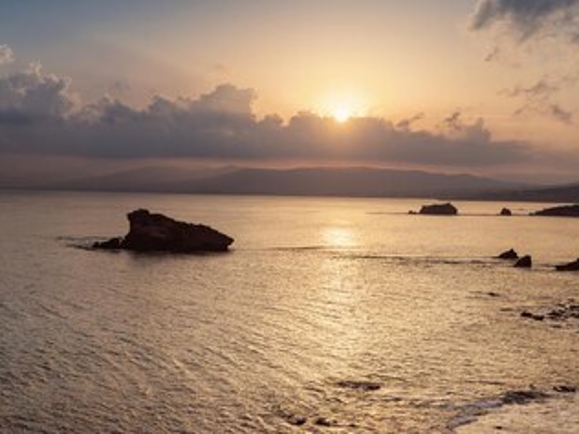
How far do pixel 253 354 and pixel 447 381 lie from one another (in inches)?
537

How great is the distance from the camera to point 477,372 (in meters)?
49.7

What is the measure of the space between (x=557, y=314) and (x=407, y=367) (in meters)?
28.5

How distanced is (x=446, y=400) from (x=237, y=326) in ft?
81.5

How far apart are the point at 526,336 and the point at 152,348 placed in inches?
1187

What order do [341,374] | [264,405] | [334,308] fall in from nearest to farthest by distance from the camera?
[264,405], [341,374], [334,308]

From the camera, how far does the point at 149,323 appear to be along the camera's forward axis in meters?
64.5

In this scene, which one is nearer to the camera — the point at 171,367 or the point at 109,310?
the point at 171,367

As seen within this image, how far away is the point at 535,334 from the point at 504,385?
1850 centimetres

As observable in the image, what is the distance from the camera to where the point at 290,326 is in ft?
216

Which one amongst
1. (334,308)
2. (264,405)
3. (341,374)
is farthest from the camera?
(334,308)

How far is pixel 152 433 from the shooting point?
35361 millimetres

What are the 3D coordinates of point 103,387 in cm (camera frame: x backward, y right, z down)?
(-4266, -1072, 983)

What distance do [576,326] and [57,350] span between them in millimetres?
43646

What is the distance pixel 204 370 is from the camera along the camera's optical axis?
4764cm

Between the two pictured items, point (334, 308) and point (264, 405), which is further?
point (334, 308)

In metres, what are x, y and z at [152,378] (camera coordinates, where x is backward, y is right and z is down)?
(-45.33, -8.32, 9.82)

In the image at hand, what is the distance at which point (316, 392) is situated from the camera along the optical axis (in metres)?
43.7

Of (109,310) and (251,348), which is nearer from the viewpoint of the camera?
(251,348)

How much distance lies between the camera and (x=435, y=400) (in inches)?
1686

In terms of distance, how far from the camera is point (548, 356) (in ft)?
180

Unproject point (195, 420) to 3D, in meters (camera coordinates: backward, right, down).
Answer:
(-37.53, -4.75, 10.21)

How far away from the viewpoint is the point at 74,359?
49.0 meters
